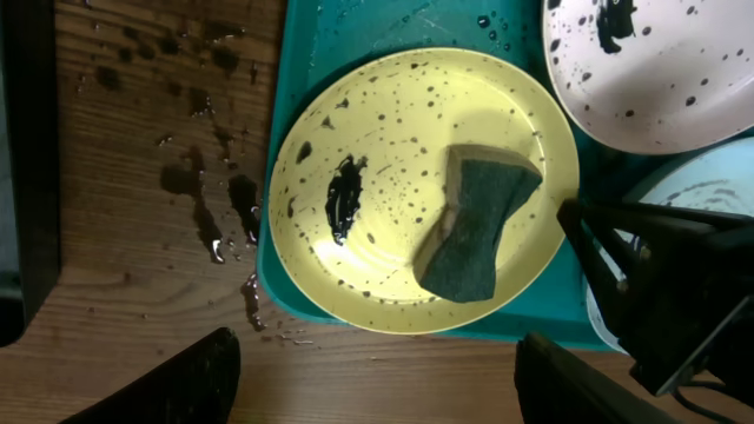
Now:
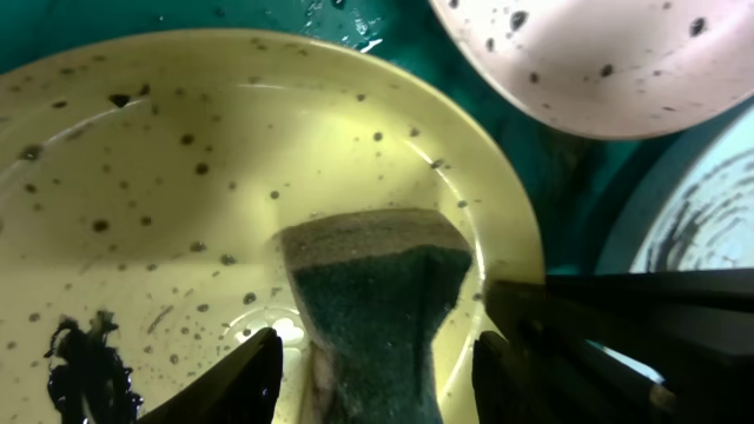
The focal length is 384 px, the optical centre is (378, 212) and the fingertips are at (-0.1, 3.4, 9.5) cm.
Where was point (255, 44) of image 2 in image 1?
[484, 59]
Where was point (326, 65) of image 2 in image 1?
[506, 73]
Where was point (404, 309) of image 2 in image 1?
[505, 191]
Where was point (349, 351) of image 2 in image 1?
[472, 206]
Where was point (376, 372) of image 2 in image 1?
[483, 217]
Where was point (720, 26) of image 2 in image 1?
[703, 104]
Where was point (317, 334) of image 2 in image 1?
[456, 197]
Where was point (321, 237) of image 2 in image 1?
[474, 149]
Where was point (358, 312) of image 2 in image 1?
[485, 186]
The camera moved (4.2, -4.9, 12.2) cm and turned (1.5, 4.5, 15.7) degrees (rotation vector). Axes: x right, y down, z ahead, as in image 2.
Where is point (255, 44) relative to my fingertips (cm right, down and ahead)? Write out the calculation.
Match in image 1: (484, 59)
Lens distortion: small
Without the rotation = (484, 59) rotated by (-1.5, -4.5, -15.7) degrees = (409, 54)
Shift in x = 409 - 255 = 154 px
Pixels from centre = 409 - 378 = 31 px
Depth = (focal length × move right - pixels from centre × move ahead) / shift = (384 × 4.2 - 31 × 12.2) / 154 = (1612.8 - 378.2) / 154 = 1234.6 / 154 = 8.0 cm
Right of the camera = (x - centre x) × depth / focal length = (255 - 378) × 8.0 / 384 = -2.6 cm
Down from the camera = (y - centre y) × depth / focal length = (44 - 212) × 8.0 / 384 = -3.5 cm
From the fingertips = (right, down, depth) - fingertips = (-2.6, -3.5, 8.0) - (-0.1, 3.4, 9.5) = (-2.5, -6.9, -1.5) cm
Would the fingertips close on that exact spot? no
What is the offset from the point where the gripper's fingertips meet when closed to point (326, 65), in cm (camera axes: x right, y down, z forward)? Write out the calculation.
Match in image 1: (506, 73)
Lens distortion: small
Without the rotation = (506, 73) rotated by (-1.5, -4.5, -15.7) degrees = (433, 62)
Shift in x = 433 - 326 = 107 px
Pixels from centre = 433 - 378 = 55 px
Depth = (focal length × move right - pixels from centre × move ahead) / shift = (384 × 4.2 - 55 × 12.2) / 107 = (1612.8 - 671) / 107 = 941.8 / 107 = 8.8 cm
Right of the camera = (x - centre x) × depth / focal length = (326 - 378) × 8.8 / 384 = -1.2 cm
Down from the camera = (y - centre y) × depth / focal length = (65 - 212) × 8.8 / 384 = -3.4 cm
From the fingertips = (right, down, depth) - fingertips = (-1.2, -3.4, 8.8) - (-0.1, 3.4, 9.5) = (-1.1, -6.8, -0.7) cm
Would the fingertips close on that exact spot? no
